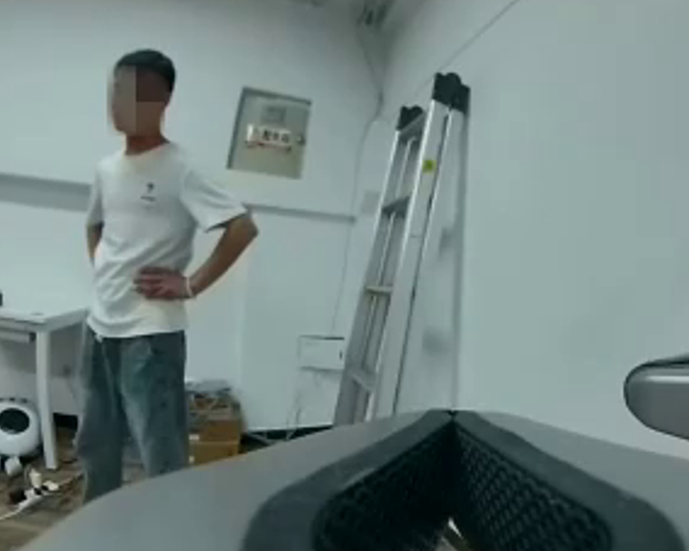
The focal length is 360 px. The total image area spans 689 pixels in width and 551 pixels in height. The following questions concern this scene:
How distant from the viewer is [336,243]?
247.3 cm

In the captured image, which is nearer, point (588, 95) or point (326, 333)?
point (588, 95)

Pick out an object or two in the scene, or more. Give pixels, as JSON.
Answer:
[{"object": "stepladder", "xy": [401, 251]}]

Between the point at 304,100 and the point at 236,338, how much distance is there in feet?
5.28

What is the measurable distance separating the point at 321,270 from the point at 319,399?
0.85m

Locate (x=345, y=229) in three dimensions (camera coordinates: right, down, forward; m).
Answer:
(0.003, -0.307, 2.481)

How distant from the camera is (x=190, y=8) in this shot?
7.033ft

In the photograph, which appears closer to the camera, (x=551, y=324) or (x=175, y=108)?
(x=551, y=324)

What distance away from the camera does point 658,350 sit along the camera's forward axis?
1.967 ft

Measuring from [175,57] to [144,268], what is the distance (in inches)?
69.08

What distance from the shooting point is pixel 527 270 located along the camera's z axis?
1.02 metres

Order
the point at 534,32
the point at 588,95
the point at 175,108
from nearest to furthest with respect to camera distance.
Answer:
the point at 588,95, the point at 534,32, the point at 175,108

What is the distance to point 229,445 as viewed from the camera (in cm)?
213.2

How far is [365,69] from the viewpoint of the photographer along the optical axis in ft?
8.10

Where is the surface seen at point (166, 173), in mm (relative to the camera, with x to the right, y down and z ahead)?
(-569, -303, 1132)

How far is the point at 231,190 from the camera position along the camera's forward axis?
231.1cm

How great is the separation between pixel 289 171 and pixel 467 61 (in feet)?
4.45

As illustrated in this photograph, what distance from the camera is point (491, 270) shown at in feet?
3.92
